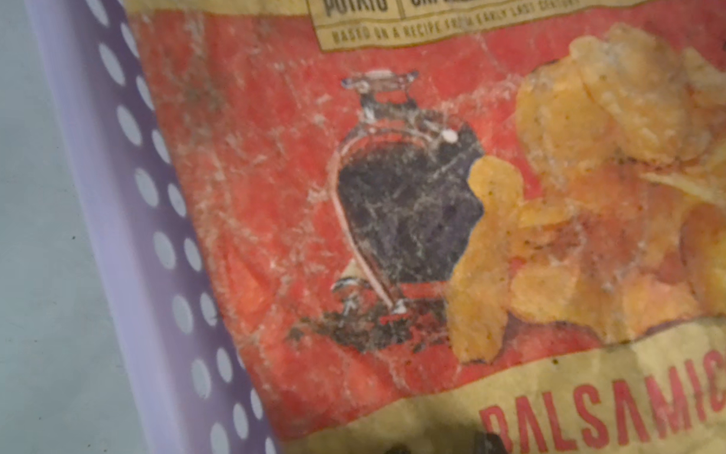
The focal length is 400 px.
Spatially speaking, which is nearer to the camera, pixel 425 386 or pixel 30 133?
pixel 425 386

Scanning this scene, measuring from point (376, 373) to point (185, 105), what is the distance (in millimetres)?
77

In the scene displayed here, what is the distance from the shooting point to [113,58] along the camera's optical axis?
93 mm

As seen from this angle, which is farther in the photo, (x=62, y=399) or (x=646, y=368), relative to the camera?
(x=62, y=399)

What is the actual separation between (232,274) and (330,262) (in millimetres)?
23

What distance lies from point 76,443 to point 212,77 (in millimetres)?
129

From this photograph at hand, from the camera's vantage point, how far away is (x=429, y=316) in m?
0.10

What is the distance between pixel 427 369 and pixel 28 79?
0.552ft

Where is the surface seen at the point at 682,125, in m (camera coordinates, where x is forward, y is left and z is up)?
(0.100, -0.089, 0.027)

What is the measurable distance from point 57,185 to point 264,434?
119 millimetres

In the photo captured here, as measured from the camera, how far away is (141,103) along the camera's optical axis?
97 millimetres

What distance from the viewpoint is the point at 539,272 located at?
0.326ft

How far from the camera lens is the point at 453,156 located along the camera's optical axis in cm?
10.3

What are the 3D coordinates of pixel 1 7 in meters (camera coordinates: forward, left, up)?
(0.160, 0.125, 0.072)

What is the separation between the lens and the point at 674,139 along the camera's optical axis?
0.10 m

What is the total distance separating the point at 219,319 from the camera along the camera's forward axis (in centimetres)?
9.8

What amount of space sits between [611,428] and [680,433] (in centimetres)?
1.8

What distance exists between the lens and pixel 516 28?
0.345 ft

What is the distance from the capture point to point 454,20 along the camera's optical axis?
0.11 meters

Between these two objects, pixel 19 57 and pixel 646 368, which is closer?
pixel 646 368

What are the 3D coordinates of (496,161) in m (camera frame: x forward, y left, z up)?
(0.102, -0.036, 0.016)
